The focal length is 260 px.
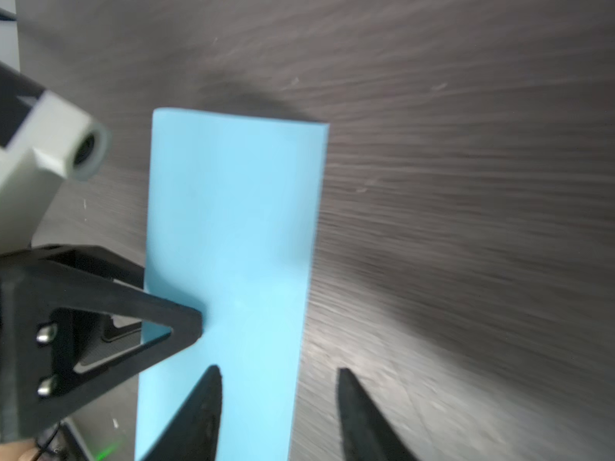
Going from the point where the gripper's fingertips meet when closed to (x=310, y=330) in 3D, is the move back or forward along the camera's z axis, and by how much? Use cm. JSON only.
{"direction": "forward", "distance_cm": 4.5}

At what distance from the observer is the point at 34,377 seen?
0.090 m

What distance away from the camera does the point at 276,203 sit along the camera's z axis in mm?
132

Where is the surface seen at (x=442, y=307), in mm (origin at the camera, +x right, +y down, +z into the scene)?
(52, 29, 107)

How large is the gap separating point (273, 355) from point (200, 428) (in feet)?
0.257

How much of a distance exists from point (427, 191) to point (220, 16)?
0.500 ft

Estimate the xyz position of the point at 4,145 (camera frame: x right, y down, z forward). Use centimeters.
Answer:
(-12.2, -3.2, 9.2)

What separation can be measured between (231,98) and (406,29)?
9.7 cm

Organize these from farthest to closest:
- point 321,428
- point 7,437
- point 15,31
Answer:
point 15,31 → point 321,428 → point 7,437

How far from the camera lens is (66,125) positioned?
10.1 centimetres

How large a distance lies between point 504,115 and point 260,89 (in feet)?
0.360

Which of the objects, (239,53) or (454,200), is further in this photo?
(239,53)

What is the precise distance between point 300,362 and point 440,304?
0.258 feet

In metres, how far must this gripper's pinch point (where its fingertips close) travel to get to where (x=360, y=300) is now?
0.050

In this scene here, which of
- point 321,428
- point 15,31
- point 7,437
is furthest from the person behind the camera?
point 15,31

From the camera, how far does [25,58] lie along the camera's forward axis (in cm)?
33.8

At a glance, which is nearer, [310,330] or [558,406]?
[558,406]

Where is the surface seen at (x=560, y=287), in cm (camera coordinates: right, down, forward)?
(8.0, 1.7, 9.1)

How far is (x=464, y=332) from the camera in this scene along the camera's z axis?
0.342 ft

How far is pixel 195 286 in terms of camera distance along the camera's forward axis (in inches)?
5.50

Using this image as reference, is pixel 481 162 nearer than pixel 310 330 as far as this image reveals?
Yes

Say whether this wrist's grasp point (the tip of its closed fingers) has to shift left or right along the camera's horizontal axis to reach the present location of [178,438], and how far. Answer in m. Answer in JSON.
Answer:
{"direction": "left", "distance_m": 0.021}

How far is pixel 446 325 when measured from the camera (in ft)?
0.351

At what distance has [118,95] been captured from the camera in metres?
0.217

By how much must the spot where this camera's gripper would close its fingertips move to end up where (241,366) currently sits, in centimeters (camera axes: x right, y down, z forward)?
(-2.8, 2.2, 5.1)

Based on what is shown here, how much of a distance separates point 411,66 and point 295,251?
89mm

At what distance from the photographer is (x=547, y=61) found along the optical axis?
88 mm
